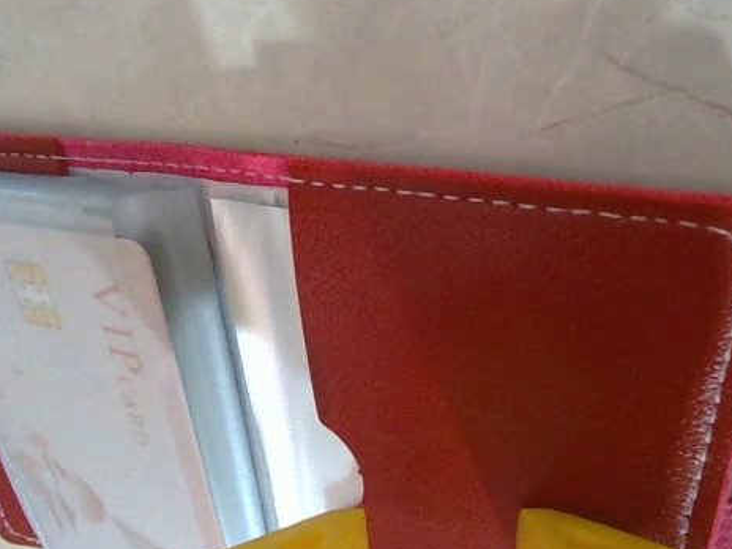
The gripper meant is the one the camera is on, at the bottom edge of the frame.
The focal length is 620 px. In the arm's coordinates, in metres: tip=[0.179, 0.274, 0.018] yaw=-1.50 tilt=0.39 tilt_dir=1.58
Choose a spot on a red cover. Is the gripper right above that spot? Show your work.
Red cover: at (526, 343)
Where the gripper would land: (454, 517)
Error right in the picture ≈ 0.010 m
Error up in the picture ≈ 0.032 m
Picture right, in the arm's axes = (cos(yaw), sin(yaw)) = (cos(-1.50), sin(-1.50)) = (0.071, -0.997)
Picture up, in the arm's axes = (-sin(yaw), cos(yaw)) = (0.997, 0.071)
Move = error right × picture right + error up × picture up = 0.010 × (0.071, -0.997) + 0.032 × (0.997, 0.071) = (0.033, -0.008) m
Goal = tip + move = (0.179, 0.274) + (0.033, -0.008) = (0.212, 0.266) m
Distance to move = √(0.033² + (-0.008)²) = 0.034 m
Lined up (within 0.02 m)? 0.034 ≥ 0.02, so no
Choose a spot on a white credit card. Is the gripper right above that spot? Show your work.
White credit card: at (52, 319)
Where the gripper would land: (454, 517)
Error right in the picture ≈ -0.064 m
Error up in the picture ≈ 0.029 m
Picture right, in the arm's axes = (cos(yaw), sin(yaw)) = (cos(-1.50), sin(-1.50)) = (0.071, -0.997)
Picture up, in the arm's axes = (-sin(yaw), cos(yaw)) = (0.997, 0.071)
Move = error right × picture right + error up × picture up = -0.064 × (0.071, -0.997) + 0.029 × (0.997, 0.071) = (0.024, 0.066) m
Goal = tip + move = (0.179, 0.274) + (0.024, 0.066) = (0.203, 0.340) m
Distance to move = √(0.024² + 0.066²) = 0.070 m
Lined up (within 0.02 m)? 0.070 ≥ 0.02, so no
